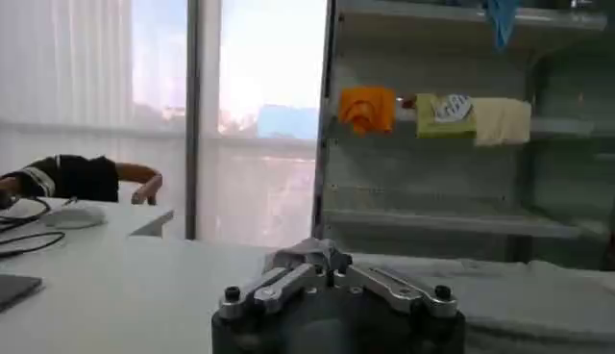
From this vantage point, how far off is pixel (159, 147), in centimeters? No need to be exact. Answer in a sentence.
Pixel (159, 147) has a depth from the camera of 179 cm.
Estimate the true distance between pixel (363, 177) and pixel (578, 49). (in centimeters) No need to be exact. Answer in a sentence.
The direct distance between pixel (363, 177) and pixel (578, 49) works out to 96 cm.
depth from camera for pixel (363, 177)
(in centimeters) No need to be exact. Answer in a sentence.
The depth of pixel (363, 177) is 149 cm.
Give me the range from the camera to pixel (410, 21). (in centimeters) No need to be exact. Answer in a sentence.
Seen from the camera, pixel (410, 21) lies at a depth of 116 cm.
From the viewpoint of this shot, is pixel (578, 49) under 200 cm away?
yes
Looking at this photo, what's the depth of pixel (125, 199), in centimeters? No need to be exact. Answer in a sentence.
The range from the camera to pixel (125, 199) is 176 cm.
